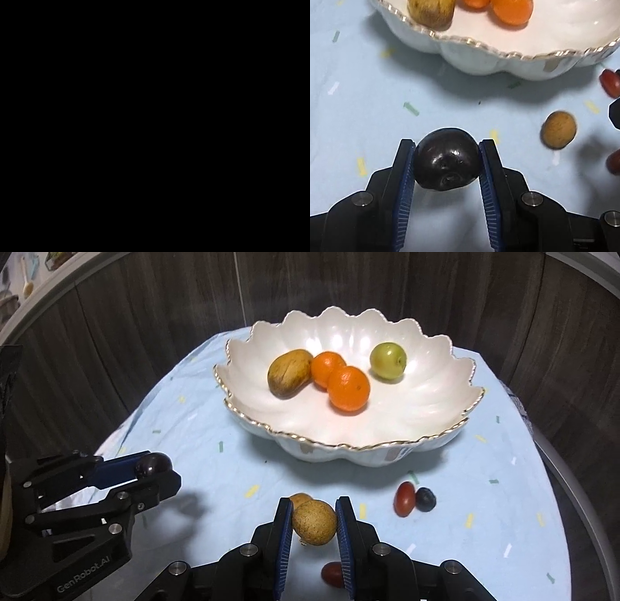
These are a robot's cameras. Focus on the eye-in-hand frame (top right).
nearer the camera, the light blue cloth near <315, 78> or point <436, 166>: point <436, 166>
nearer the camera, point <566, 221> or point <491, 175>: point <566, 221>
nearer the camera, the dark plum near <448, 163> or point <556, 121>: the dark plum near <448, 163>
dist the light blue cloth near <315, 78> to the dark plum near <448, 163>: 17.5 cm
distance between point <615, 190> and point <491, 175>: 14.0 cm
point <613, 145> distance to camera: 20.3 cm
distance from camera to point <615, 190>: 18.3 cm
